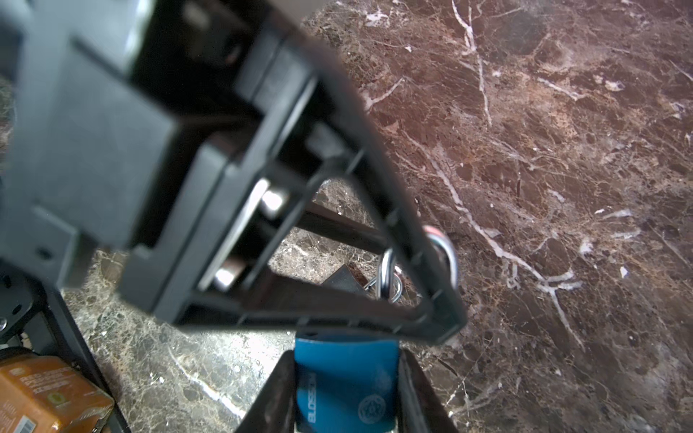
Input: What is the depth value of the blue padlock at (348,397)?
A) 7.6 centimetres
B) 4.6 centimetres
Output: A
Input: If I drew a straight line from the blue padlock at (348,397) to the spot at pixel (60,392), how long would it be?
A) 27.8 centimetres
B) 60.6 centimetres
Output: A
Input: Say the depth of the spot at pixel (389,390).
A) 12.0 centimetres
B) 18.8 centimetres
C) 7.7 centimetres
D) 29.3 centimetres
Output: C
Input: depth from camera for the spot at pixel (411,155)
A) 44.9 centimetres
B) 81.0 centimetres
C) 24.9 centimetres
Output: C
